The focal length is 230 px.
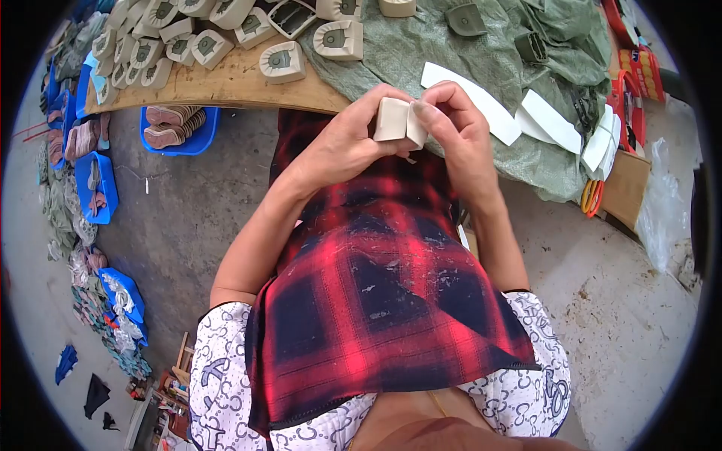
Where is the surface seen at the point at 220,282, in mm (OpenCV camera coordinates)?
(-181, 81, 262)

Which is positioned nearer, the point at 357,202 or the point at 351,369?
the point at 351,369

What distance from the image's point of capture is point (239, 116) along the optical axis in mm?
857

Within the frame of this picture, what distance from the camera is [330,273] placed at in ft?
0.567

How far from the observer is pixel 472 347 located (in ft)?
0.396

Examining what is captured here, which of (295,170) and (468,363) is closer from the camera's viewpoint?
(468,363)

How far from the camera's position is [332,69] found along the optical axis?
0.243m

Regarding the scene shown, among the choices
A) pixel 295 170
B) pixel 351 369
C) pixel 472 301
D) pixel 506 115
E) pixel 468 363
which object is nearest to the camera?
pixel 468 363

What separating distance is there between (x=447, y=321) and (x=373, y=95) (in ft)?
0.637

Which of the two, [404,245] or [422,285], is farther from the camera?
[404,245]

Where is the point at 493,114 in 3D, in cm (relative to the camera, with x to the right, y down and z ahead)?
(19.3, -15.0, 25.9)

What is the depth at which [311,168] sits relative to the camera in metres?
0.209

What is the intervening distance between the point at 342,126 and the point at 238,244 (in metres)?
0.181

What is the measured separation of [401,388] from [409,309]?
0.055 m

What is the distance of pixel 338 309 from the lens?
0.535ft

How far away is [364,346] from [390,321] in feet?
0.089

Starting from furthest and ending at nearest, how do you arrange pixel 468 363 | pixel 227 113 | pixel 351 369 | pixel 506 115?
pixel 227 113, pixel 506 115, pixel 351 369, pixel 468 363

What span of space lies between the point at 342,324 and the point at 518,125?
13.82 inches

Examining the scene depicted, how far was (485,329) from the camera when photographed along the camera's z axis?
0.505 ft

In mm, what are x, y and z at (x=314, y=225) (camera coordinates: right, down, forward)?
(-52, 5, 290)

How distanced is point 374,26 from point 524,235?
799 millimetres

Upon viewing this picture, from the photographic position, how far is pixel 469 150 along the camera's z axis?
7.43 inches

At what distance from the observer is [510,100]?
24.2 centimetres
